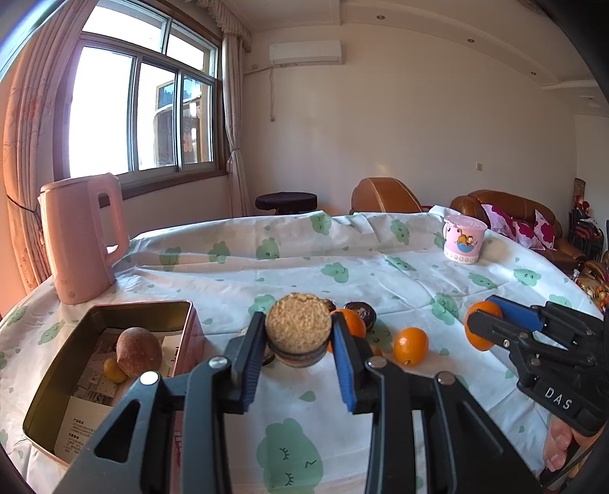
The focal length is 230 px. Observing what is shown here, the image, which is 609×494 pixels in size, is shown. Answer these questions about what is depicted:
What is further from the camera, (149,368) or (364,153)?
(364,153)

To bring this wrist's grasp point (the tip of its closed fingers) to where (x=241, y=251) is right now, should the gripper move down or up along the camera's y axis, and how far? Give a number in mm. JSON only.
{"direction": "up", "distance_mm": 51}

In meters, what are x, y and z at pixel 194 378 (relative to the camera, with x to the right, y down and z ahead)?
(-0.035, 0.040, 0.066)

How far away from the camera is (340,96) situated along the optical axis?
2.028 metres

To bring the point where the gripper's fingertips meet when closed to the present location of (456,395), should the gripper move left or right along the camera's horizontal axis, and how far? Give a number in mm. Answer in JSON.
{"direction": "right", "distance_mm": 52}

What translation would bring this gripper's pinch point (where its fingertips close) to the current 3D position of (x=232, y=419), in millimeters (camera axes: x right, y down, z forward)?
(-51, 91, 17)

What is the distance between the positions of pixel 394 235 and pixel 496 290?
0.246 m

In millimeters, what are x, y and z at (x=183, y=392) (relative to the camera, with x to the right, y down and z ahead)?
(-40, 47, 65)

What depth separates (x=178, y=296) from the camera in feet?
1.027

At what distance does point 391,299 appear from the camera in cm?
30.0

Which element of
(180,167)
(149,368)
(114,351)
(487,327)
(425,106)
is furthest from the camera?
(425,106)

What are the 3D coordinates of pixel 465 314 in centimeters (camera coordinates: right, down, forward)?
(22.8, 7.4, 25.1)

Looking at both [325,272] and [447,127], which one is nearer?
[325,272]

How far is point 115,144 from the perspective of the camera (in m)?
0.948

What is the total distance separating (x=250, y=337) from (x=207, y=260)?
0.331 metres

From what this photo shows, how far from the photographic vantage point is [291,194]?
2.266 m

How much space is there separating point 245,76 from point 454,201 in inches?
110.83

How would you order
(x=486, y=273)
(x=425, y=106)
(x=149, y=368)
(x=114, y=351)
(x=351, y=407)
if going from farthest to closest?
1. (x=425, y=106)
2. (x=486, y=273)
3. (x=114, y=351)
4. (x=149, y=368)
5. (x=351, y=407)

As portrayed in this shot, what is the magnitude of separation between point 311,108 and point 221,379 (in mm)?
2674

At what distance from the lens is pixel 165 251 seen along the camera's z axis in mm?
397

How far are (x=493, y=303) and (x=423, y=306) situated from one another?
155mm

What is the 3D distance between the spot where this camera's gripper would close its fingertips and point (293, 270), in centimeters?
25.7

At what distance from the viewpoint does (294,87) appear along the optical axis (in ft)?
6.739

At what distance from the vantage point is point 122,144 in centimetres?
100.4

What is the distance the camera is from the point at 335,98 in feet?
6.719

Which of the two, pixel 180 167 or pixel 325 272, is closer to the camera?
pixel 325 272

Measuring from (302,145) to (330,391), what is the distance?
253.6 cm
